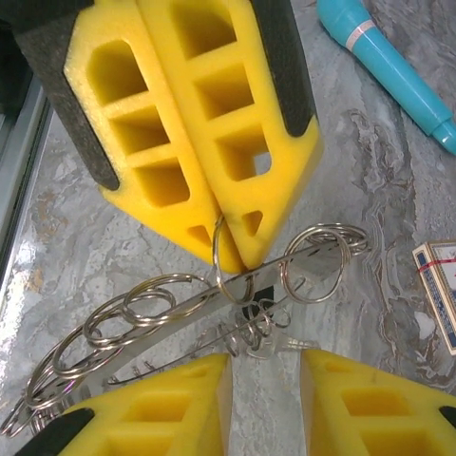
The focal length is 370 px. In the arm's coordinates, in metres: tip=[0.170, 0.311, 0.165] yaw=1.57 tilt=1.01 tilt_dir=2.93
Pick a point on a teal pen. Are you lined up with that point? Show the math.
Teal pen: pixel (348, 21)
Going straight down, the gripper lands at: (188, 414)
Gap right in the image ~ 0.135 m
Gap up in the image ~ 0.383 m
Image right, in the arm's axes = (cos(yaw), sin(yaw)) = (cos(1.57), sin(1.57)) = (0.001, 1.000)
Image up, in the arm's axes = (-sin(yaw), cos(yaw)) = (-1.000, 0.001)
Move = gap right * image right + gap up * image up = 0.135 * (0.001, 1.000) + 0.383 * (-1.000, 0.001) = (-0.383, 0.135) m
Goal = tip + move = (0.170, 0.311) + (-0.383, 0.135) = (-0.213, 0.446) m
Distance to move = sqrt((-0.383)**2 + 0.135**2) = 0.406 m
Lined up (within 0.02 m)? 0.406 >= 0.02, so no
